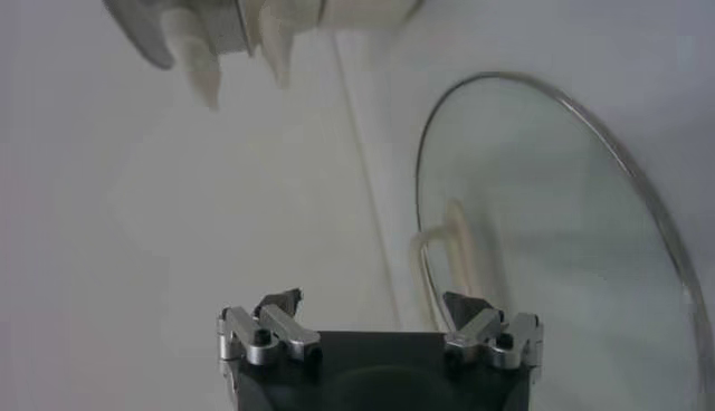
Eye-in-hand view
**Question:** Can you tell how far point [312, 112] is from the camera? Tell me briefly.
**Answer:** In camera coordinates, point [312, 112] has a depth of 59.8 centimeters.

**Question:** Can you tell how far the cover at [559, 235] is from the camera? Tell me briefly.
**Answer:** In camera coordinates, the cover at [559, 235] has a depth of 22.8 centimeters.

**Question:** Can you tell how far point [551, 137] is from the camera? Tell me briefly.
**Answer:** In camera coordinates, point [551, 137] has a depth of 21.4 centimeters.

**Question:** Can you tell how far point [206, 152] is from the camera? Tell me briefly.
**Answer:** In camera coordinates, point [206, 152] has a depth of 57.0 centimeters.

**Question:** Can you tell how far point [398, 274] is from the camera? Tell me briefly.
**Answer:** In camera coordinates, point [398, 274] has a depth of 57.2 centimeters.

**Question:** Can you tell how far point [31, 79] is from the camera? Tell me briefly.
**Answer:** In camera coordinates, point [31, 79] has a depth of 52.0 centimeters.

